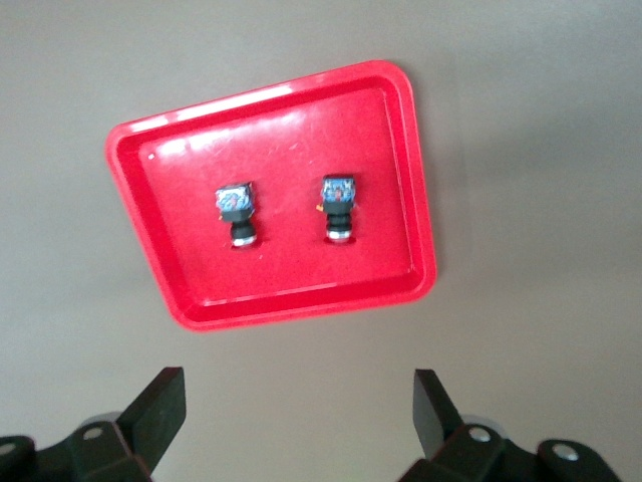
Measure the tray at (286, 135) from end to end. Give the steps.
Physical size ≈ 33.1 cm
Endpoints: (139, 236), (422, 173)
Size in pixels = √((422 − 139)² + (236 − 173)²) = 290 px
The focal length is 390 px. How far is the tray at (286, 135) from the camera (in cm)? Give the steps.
Depth = focal length × physical size / size in pixels = 390 × 33.1 / 290 = 44.5 cm
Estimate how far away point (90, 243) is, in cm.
49.7
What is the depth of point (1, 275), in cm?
52.7
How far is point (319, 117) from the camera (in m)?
0.416
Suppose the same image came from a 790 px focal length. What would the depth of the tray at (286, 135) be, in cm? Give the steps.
Depth = focal length × physical size / size in pixels = 790 × 33.1 / 290 = 90.2 cm
